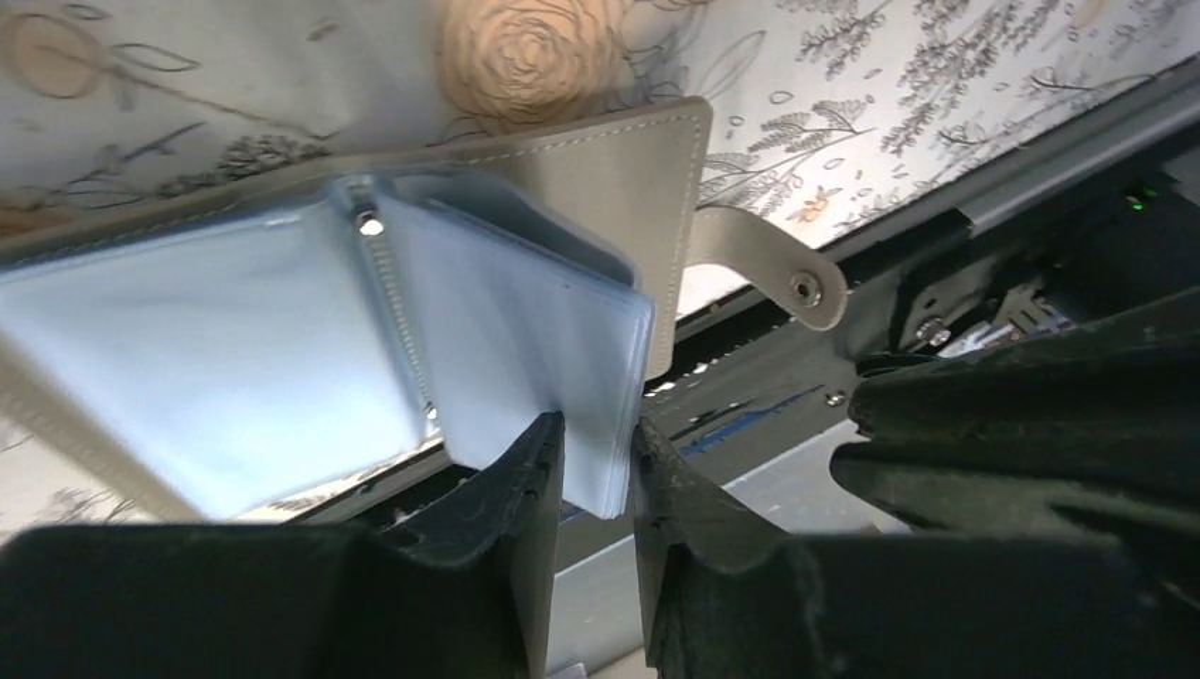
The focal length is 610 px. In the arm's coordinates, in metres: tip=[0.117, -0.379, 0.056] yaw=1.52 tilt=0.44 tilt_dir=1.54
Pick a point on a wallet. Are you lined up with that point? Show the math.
Wallet: pixel (263, 340)
Going straight down, the gripper lands at: (593, 422)
Gap right in the picture ≈ -0.064 m
Gap up in the picture ≈ 0.024 m
Picture right, in the arm's axes = (cos(yaw), sin(yaw)) = (cos(1.52), sin(1.52)) = (0.051, 0.999)
Picture up, in the arm's axes = (-sin(yaw), cos(yaw)) = (-0.999, 0.051)
Move = gap right · picture right + gap up · picture up = -0.064 · (0.051, 0.999) + 0.024 · (-0.999, 0.051) = (-0.027, -0.063) m
New position = tip + move = (0.117, -0.379) + (-0.027, -0.063) = (0.090, -0.442) m
Distance to move = √((-0.027)² + (-0.063)²) = 0.069 m
Lined up (within 0.02 m)? 0.069 ≥ 0.02, so no
